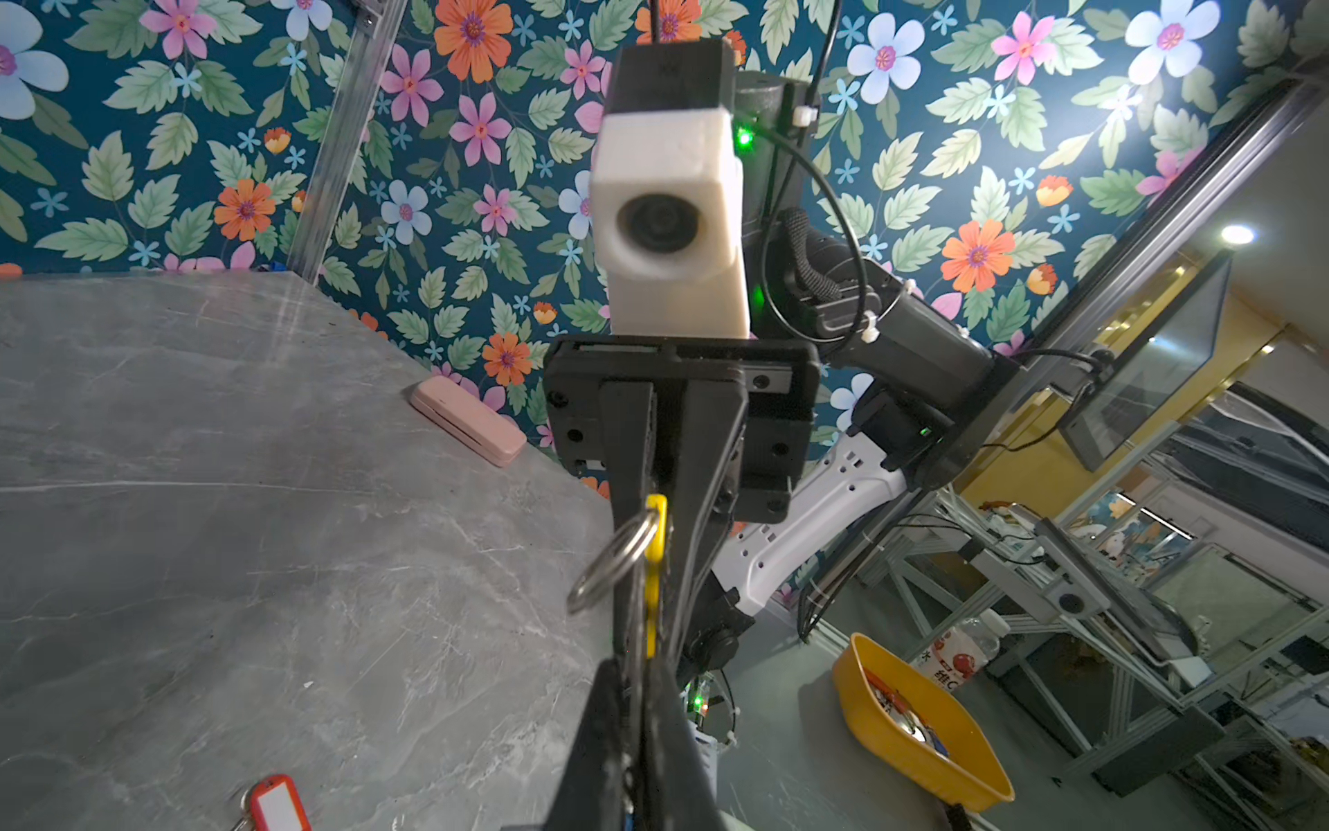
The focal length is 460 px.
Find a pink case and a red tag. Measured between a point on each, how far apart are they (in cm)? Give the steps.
Pink case: pixel (468, 421), depth: about 65.5 cm
Red tag: pixel (277, 802), depth: about 28.1 cm
Gap across the image: about 21.7 cm
Depth gap = 65.5 - 28.1 = 37.4 cm
Total distance = sqrt(gap across the image^2 + depth gap^2) = sqrt(21.7^2 + 37.4^2) = 43.2 cm
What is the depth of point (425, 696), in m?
0.379
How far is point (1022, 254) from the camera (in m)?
0.619
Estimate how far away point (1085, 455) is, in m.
0.629
